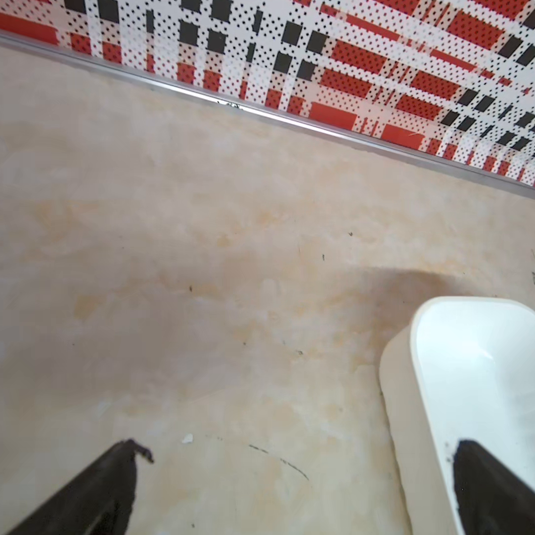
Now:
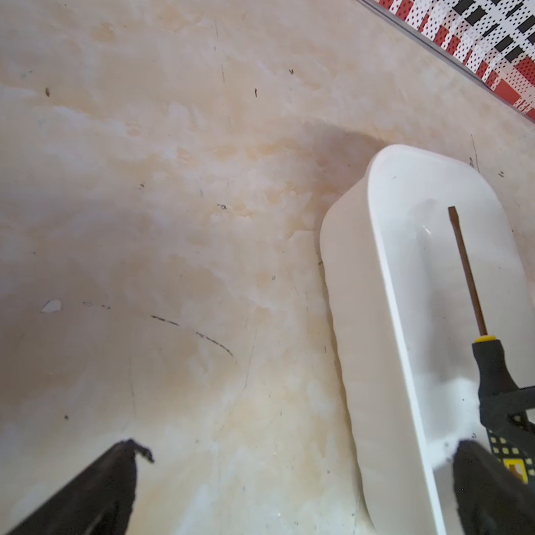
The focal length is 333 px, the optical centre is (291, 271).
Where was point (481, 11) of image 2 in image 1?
[525, 139]
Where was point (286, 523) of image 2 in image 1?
out of view
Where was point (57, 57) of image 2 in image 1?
[196, 264]
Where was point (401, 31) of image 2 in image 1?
[448, 170]
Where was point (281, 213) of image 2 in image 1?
[345, 353]
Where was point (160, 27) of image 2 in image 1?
[256, 226]
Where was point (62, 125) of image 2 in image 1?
[197, 309]
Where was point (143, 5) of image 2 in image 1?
[245, 214]
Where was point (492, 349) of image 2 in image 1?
moved
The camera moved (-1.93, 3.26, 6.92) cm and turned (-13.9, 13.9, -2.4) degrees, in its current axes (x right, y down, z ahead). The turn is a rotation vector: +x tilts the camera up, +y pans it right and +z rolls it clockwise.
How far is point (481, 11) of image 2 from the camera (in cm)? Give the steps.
Same point in image 1: (525, 139)
Lens distortion: small, but non-square pixels can throw off triangulation
Depth ≈ 44.6 cm
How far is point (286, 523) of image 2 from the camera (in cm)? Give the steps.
Same point in image 1: out of view, so can't triangulate
Depth ≈ 17.6 cm
